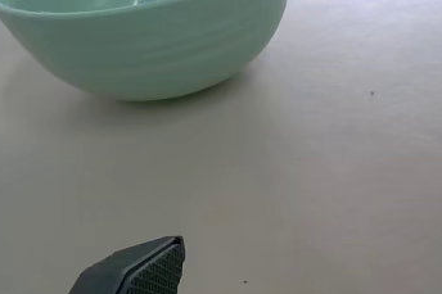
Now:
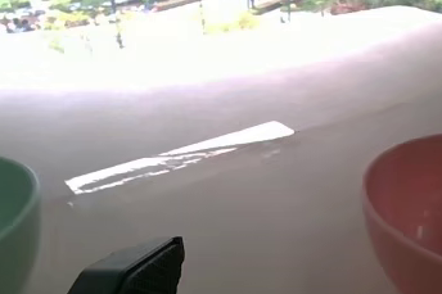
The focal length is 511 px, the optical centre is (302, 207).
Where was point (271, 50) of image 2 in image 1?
out of view
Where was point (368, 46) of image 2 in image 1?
out of view
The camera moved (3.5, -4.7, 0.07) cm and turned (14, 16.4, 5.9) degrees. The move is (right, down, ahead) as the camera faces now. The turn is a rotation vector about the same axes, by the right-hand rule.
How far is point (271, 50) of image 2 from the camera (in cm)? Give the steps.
Same point in image 1: out of view, so can't triangulate
Depth by eye ≈ 68.3 cm
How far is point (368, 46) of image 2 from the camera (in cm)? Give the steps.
Same point in image 1: out of view, so can't triangulate
Depth by eye ≈ 70.8 cm
